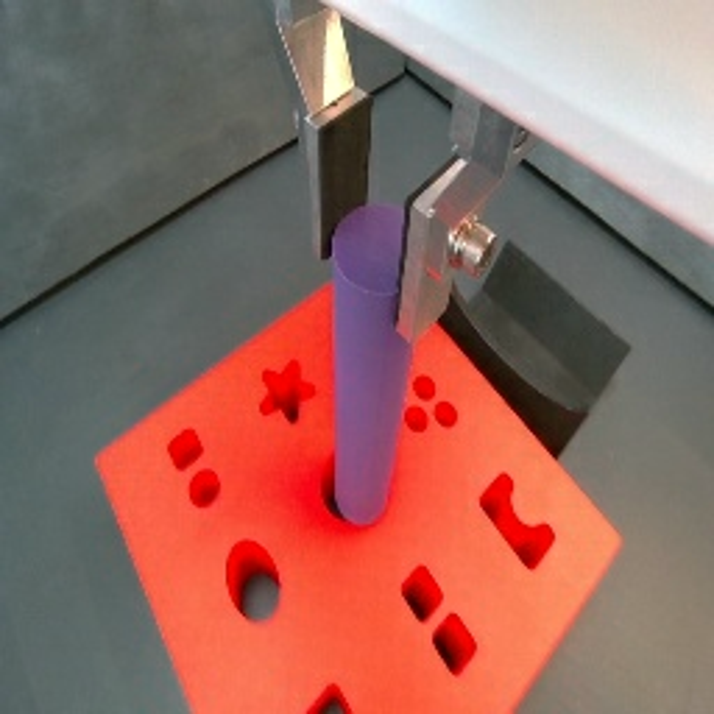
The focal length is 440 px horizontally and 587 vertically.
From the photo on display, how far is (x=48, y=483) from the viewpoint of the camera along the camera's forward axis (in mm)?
314

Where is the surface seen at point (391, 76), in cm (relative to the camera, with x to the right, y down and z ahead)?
(5.6, -27.3, 55.9)

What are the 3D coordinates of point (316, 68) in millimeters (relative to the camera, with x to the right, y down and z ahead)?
(-9, -62, 123)

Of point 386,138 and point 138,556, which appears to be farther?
point 386,138

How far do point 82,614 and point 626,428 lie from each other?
40.9 cm

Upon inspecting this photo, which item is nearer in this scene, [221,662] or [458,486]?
[221,662]

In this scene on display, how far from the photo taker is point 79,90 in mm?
384

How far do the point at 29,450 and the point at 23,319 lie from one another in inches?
4.11

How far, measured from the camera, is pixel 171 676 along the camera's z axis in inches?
10.35

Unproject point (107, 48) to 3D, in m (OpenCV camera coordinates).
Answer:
(-0.220, -0.213, 0.393)

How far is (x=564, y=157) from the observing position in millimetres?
467

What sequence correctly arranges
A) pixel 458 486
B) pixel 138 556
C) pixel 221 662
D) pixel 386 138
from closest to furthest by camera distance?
pixel 221 662
pixel 138 556
pixel 458 486
pixel 386 138

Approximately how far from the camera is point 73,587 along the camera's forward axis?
0.930 feet

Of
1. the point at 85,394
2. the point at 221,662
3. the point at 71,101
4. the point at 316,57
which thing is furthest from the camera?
the point at 71,101

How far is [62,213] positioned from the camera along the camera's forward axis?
1.263 ft

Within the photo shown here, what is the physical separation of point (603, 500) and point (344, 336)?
0.882ft

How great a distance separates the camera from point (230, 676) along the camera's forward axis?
22.0cm

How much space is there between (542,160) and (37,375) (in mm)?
518

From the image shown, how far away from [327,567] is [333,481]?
2.19 inches

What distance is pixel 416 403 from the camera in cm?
29.5

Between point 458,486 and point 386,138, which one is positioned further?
point 386,138

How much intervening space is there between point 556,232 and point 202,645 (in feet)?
1.39

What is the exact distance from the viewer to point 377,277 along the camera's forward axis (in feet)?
0.44
